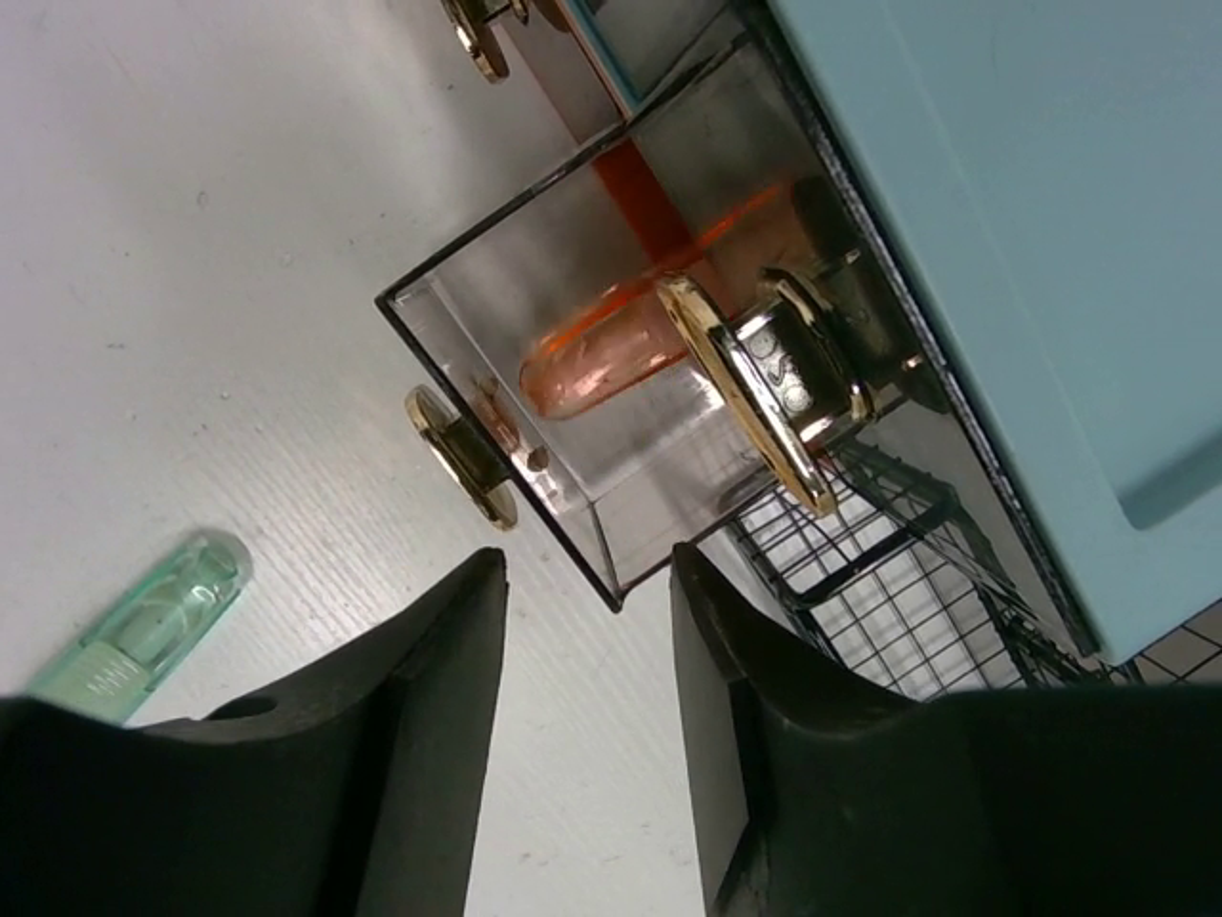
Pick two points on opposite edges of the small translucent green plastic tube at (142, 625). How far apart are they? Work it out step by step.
Physical span ≈ 2.4 cm
Edges: (119, 600), (177, 663)
Span in pixels = sqrt((177 - 119)^2 + (663 - 600)^2) = 86 px
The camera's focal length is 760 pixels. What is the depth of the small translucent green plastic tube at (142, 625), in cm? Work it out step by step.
Depth = focal length * physical span / span in pixels = 760 * 2.4 / 86 = 21.2 cm
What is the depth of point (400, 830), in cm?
7.5
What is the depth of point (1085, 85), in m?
0.067
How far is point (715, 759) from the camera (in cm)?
8.3
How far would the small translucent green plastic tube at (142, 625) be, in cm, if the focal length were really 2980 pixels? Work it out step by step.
Depth = focal length * physical span / span in pixels = 2980 * 2.4 / 86 = 83.2 cm
